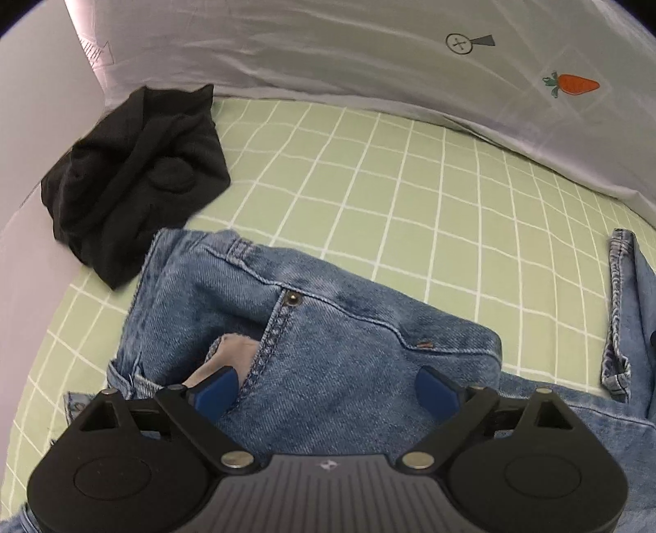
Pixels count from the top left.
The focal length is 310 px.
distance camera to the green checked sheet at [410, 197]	24 centimetres.
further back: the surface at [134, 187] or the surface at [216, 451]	The surface at [134, 187].
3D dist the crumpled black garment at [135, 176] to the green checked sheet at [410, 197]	23 centimetres.
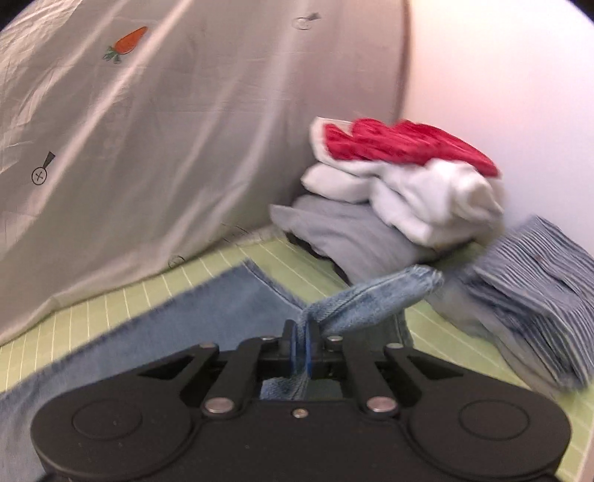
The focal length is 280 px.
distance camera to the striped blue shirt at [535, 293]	22 centimetres.
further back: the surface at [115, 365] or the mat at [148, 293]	The mat at [148, 293].
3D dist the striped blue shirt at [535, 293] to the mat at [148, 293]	53 centimetres.
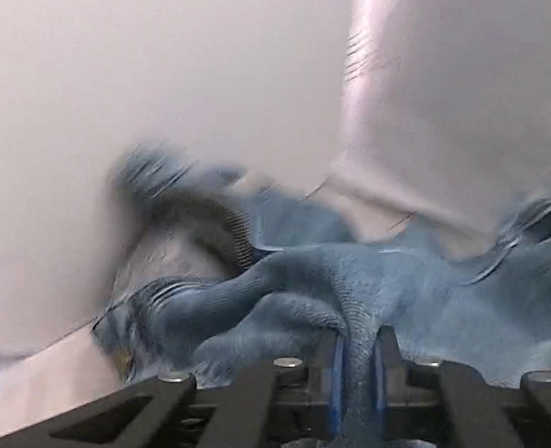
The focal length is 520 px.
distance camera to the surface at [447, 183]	43 centimetres.
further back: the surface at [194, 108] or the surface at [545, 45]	The surface at [194, 108].
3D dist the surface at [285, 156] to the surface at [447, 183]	15 centimetres.
